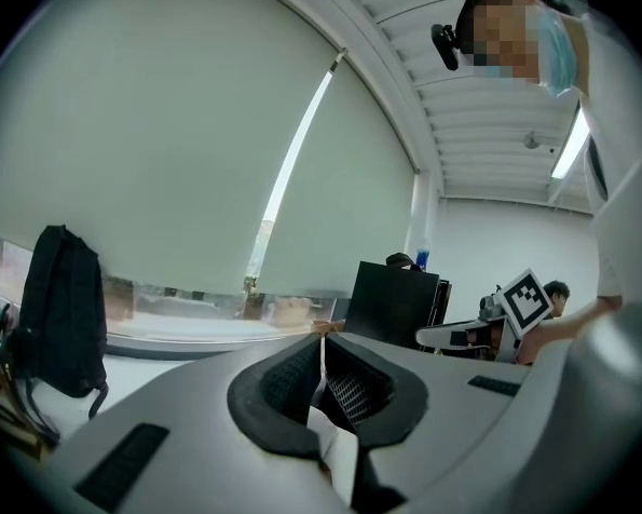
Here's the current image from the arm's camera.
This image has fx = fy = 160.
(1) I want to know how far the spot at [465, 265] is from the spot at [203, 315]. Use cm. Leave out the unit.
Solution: 354.4
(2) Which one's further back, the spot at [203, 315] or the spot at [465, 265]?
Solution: spot at [465, 265]
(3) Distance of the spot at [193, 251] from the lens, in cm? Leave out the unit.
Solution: 50.2
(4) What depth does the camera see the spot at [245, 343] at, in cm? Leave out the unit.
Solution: 80.0
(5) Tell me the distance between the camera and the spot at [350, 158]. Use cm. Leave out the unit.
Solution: 98.4
